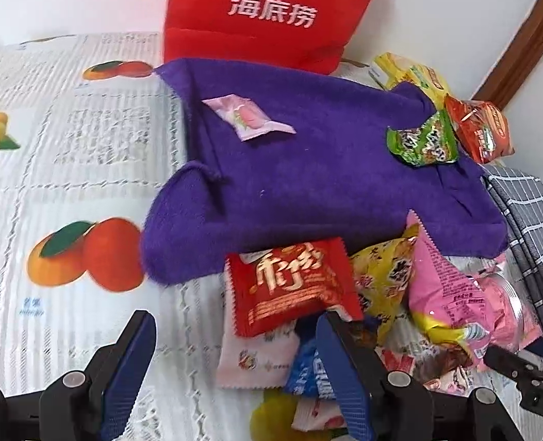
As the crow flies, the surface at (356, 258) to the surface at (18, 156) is 27 centimetres.
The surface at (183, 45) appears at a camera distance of 31 centimetres.
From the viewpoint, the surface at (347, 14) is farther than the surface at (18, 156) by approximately 11 centimetres.
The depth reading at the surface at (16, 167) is 19 centimetres.
